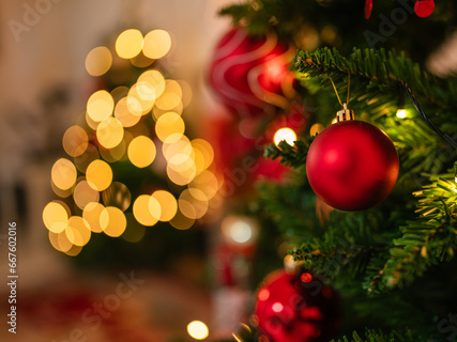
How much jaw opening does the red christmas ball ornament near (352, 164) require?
6.2 cm
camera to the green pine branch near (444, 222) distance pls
31.0 cm
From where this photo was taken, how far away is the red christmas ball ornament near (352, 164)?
31.2 cm
